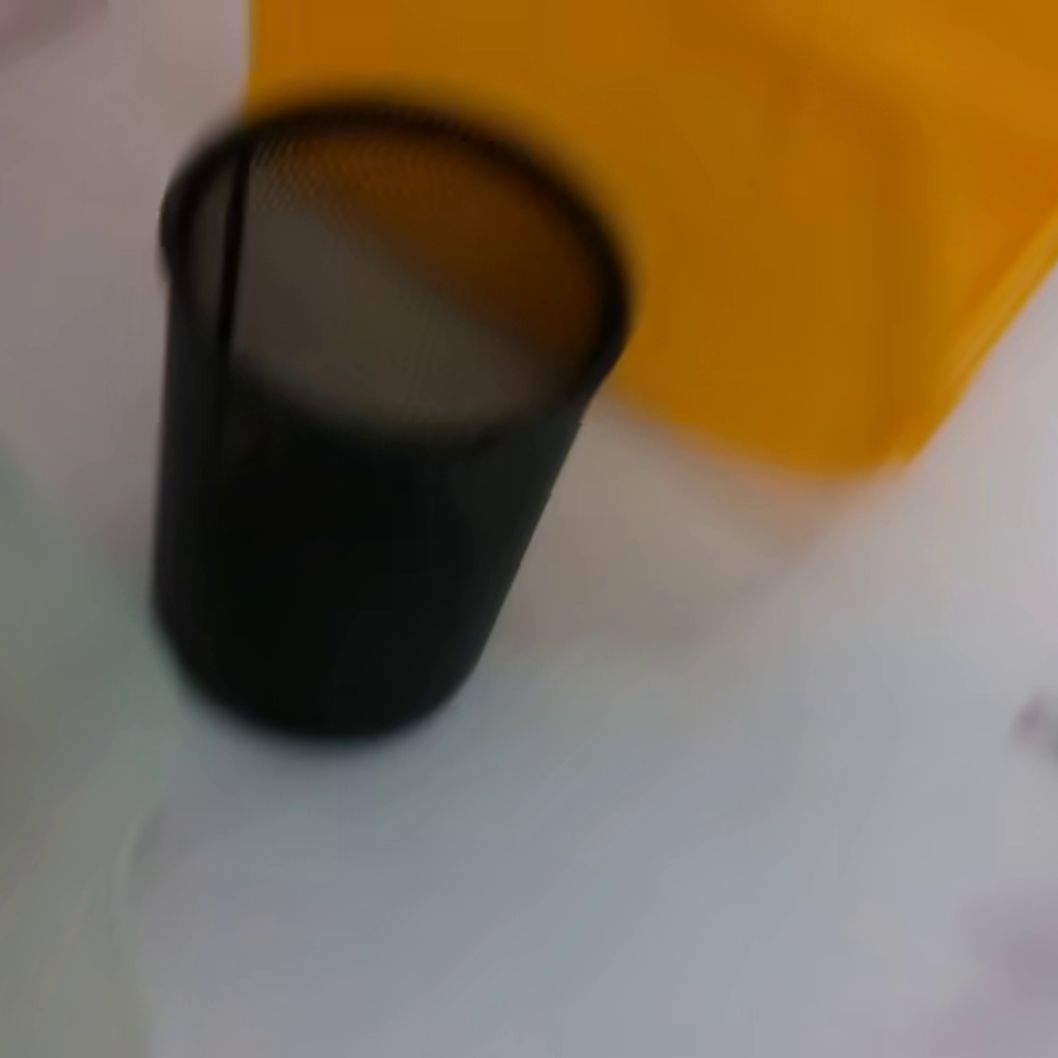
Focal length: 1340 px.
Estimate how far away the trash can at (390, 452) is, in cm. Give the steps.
Real span ≈ 12.7 cm
Endpoints: (385, 732), (397, 104)
Span in pixels = sqrt((397 - 385)^2 + (732 - 104)^2) = 628 px
Distance from the camera = focal length * real span / span in pixels = 1340 * 12.7 / 628 = 27.1 cm
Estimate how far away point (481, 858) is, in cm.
27.5
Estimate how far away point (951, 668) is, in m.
0.319
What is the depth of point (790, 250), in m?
0.307
